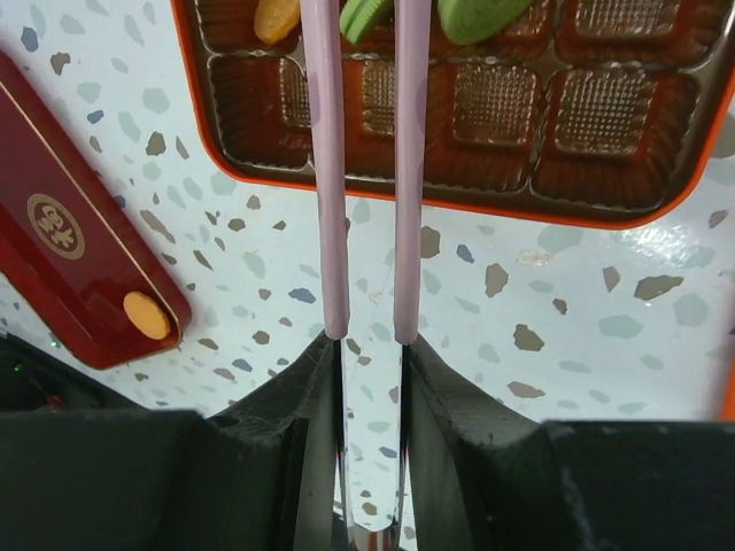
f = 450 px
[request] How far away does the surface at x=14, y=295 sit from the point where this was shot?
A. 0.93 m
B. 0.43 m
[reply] B
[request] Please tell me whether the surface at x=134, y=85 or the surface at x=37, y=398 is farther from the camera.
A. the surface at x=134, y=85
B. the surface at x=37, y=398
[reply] B
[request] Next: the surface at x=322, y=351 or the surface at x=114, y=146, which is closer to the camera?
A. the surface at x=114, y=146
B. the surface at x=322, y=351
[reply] B
